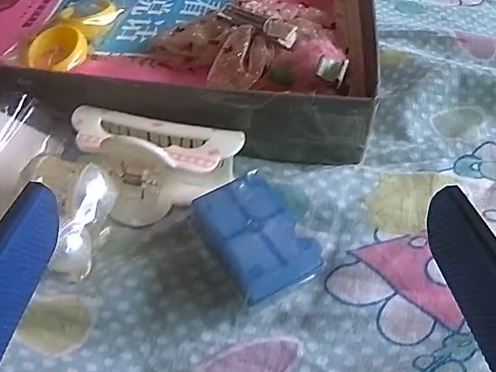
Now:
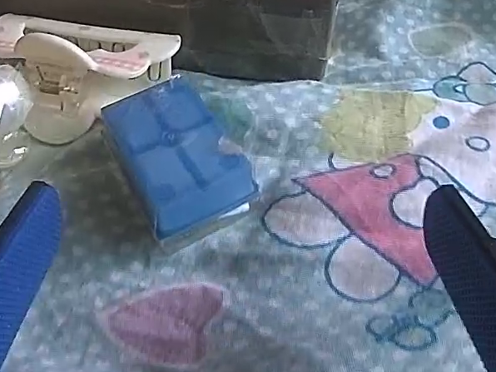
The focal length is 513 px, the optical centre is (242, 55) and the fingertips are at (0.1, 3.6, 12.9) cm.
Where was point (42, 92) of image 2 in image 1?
[125, 183]
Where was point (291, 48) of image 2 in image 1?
[337, 138]
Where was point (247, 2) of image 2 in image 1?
[304, 103]
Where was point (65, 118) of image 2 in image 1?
[145, 204]
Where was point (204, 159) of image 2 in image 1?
[284, 243]
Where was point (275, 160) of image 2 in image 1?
[330, 235]
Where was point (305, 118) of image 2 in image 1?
[353, 200]
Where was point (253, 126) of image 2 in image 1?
[311, 208]
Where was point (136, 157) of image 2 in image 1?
[227, 243]
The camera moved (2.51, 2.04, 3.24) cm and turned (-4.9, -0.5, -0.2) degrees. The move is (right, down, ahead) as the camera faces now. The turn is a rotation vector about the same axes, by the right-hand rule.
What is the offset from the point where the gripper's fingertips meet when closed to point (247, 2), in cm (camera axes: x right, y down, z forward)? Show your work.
In image 1: (304, 103)
Lens distortion: small
Without the rotation = (304, 103) rotated by (4.9, 0.5, 0.2) degrees = (308, 59)
Disparity in x = 308 − 247 = 61 px
Pixels from centre = 308 − 242 = 66 px
Depth = (focal length × move right − pixels from centre × move ahead) / disparity = (513 × 2.51 − 66 × 3.24) / 61 = (1287.63 − 213.84) / 61 = 1073.79 / 61 = 17.6 cm
Right of the camera = (x − centre x) × depth / focal length = (247 − 242) × 17.6 / 513 = 0.2 cm
Down from the camera = (y − centre y) × depth / focal length = (2 − 55) × 17.6 / 513 = -1.8 cm
Offset = (right, down, depth) − fingertips = (0.2, -1.8, 17.6) − (0.1, 3.6, 12.9) = (0.1, -5.4, 4.7) cm
Between the fingers? no
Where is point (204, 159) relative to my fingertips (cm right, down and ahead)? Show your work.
In image 1: (284, 243)
Lens distortion: small
Without the rotation = (284, 243) rotated by (4.9, 0.5, 0.2) degrees = (287, 195)
Disparity in x = 287 − 204 = 83 px
Pixels from centre = 287 − 242 = 45 px
Depth = (focal length × move right − pixels from centre × move ahead) / disparity = (513 × 2.51 − 45 × 3.24) / 83 = (1287.63 − 145.8) / 83 = 1141.83 / 83 = 13.8 cm
Right of the camera = (x − centre x) × depth / focal length = (204 − 242) × 13.8 / 513 = -1.0 cm
Down from the camera = (y − centre y) × depth / focal length = (159 − 55) × 13.8 / 513 = 2.8 cm
Offset = (right, down, depth) − fingertips = (-1.0, 2.8, 13.8) − (0.1, 3.6, 12.9) = (-1.1, -0.8, 0.9) cm
Between the fingers? maybe
